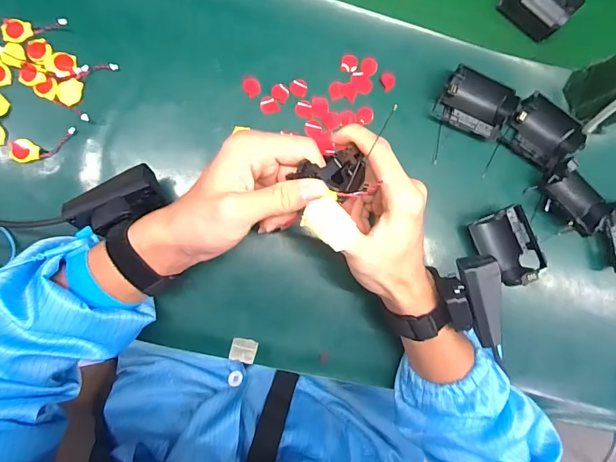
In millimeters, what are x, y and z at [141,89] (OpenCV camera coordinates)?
(-151, -129, 375)

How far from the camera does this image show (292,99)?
396 millimetres

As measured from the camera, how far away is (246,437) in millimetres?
487

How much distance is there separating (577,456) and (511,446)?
46.65 inches

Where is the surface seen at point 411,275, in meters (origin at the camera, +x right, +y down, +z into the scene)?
(0.083, 0.036, 0.332)

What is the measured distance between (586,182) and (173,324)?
447mm

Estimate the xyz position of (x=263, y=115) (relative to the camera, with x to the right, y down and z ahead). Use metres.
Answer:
(-0.043, -0.110, 0.392)

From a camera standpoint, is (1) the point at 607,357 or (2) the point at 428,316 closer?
(2) the point at 428,316

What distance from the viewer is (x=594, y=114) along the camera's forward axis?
404 mm

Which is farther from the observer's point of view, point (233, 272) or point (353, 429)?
point (353, 429)

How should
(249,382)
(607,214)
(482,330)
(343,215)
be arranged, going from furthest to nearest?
(249,382) → (607,214) → (482,330) → (343,215)

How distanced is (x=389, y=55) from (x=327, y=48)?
0.207ft

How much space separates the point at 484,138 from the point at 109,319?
380mm

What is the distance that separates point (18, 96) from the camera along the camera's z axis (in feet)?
1.18

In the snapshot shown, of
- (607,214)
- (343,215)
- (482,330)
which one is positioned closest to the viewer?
(343,215)

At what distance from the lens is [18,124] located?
360 millimetres

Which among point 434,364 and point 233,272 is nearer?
point 434,364

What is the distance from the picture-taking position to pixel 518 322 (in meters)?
0.42

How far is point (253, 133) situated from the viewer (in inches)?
10.68

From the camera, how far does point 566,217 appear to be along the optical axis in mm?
411

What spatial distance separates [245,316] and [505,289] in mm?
262

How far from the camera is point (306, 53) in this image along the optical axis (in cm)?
39.7
